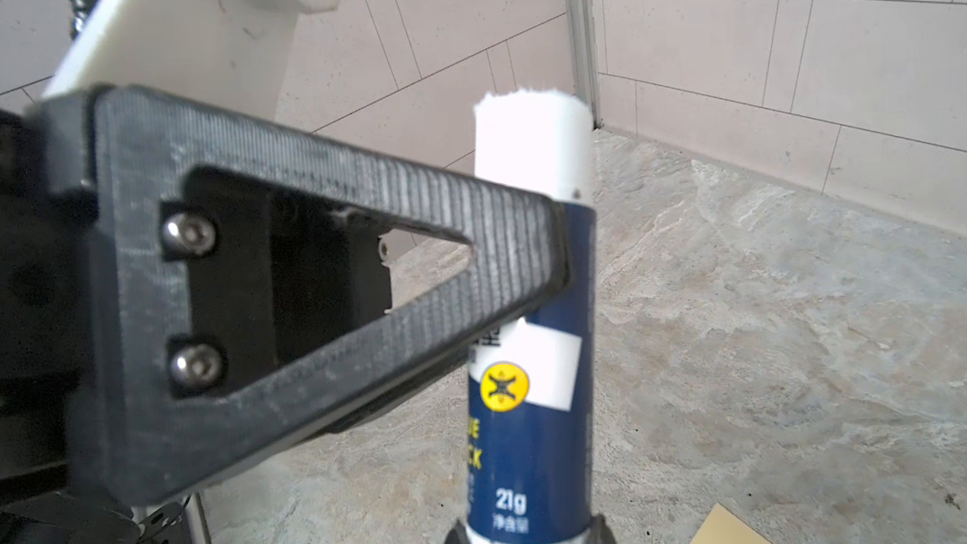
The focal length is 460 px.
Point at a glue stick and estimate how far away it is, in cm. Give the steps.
Position in the image: (530, 417)
Opposite edges: (467, 362), (593, 364)
Size in pixels = √((593 − 467)² + (364 − 362)²) = 126 px
True size ≈ 2.4 cm
Depth = focal length × true size / size in pixels = 460 × 2.4 / 126 = 8.8 cm
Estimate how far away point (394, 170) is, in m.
0.080
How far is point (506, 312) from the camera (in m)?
0.078
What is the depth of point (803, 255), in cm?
50.2
